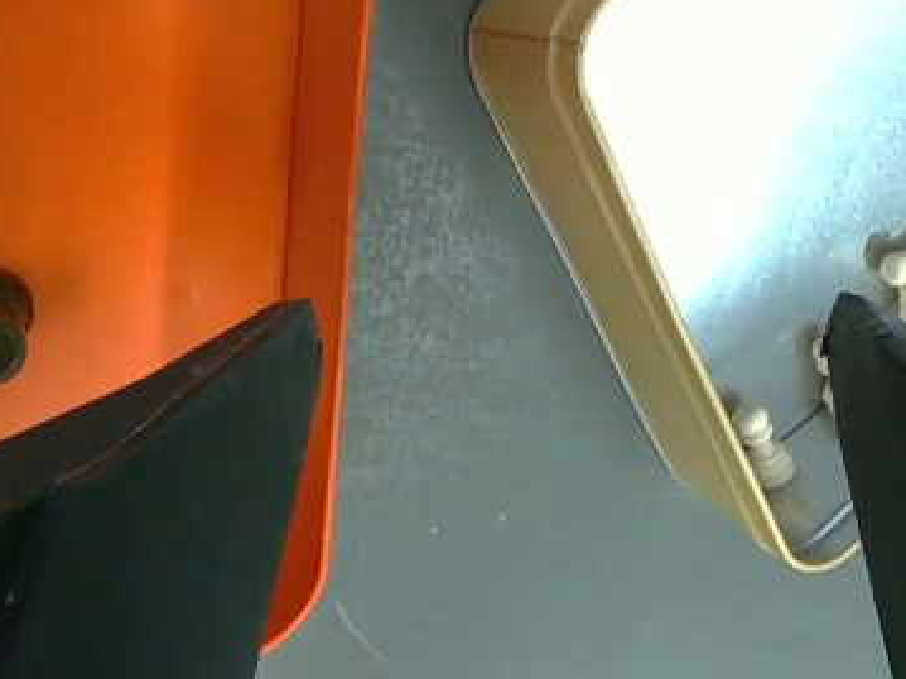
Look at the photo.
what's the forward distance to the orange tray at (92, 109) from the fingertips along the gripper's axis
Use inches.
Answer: 2.8
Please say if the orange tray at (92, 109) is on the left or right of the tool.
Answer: left
